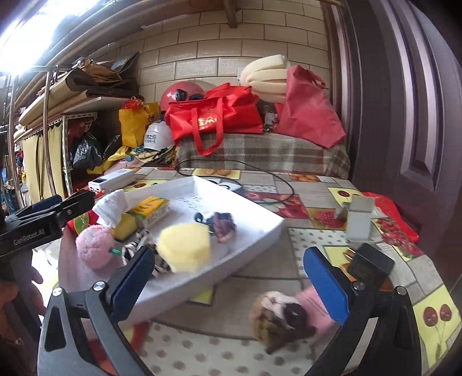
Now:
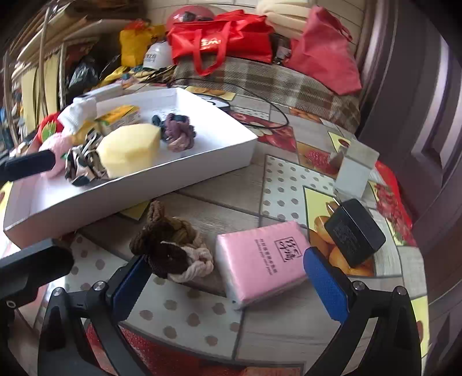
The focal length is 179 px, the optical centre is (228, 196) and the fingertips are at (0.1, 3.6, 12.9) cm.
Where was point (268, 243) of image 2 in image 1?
[315, 298]
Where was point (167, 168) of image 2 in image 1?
[229, 261]
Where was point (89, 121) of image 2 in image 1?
[124, 214]
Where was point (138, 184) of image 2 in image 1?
[207, 277]
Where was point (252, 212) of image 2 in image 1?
[293, 278]
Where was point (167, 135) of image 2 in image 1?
[216, 231]
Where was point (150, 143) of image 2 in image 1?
[208, 241]
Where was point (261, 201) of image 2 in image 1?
[297, 268]
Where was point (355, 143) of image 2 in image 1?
[354, 196]
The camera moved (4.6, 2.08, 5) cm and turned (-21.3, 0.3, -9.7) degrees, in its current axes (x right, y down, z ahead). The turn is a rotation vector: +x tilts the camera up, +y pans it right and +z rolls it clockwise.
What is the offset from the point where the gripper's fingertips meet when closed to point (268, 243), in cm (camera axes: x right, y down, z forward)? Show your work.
Same point in image 1: (315, 298)
Lens distortion: too large to triangulate
Depth by eye ≈ 11.9 cm
Right of the camera = (x − centre x) × depth ÷ focal length = (268 − 228) × 11.9 ÷ 179 = 2.7 cm
Down from the camera = (y − centre y) × depth ÷ focal length = (243 − 196) × 11.9 ÷ 179 = 3.1 cm
Offset = (right, down, depth) − fingertips = (2.7, 3.1, 11.9) − (0.1, 3.6, 12.9) = (2.6, -0.5, -1.0) cm
Between the fingers? maybe
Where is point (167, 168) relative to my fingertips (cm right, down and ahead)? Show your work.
Same point in image 1: (229, 261)
Lens distortion: small
Without the rotation = (229, 261) rotated by (21.3, -0.3, 9.7) degrees = (223, 191)
Parallax in x = 223 − 167 = 56 px
Pixels from centre = 223 − 228 = -5 px
Depth = (focal length × move right − pixels from centre × move ahead) ÷ parallax = (179 × 4.6 − (-5) × 5) ÷ 56 = (823.4 − (-25)) ÷ 56 = 848.4 ÷ 56 = 15.2 cm
Right of the camera ≈ -5.5 cm
Down from the camera ≈ -2.5 cm
Offset = (right, down, depth) − fingertips = (-5.5, -2.5, 15.2) − (0.1, 3.6, 12.9) = (-5.6, -6.1, 2.3) cm
Between the fingers? no
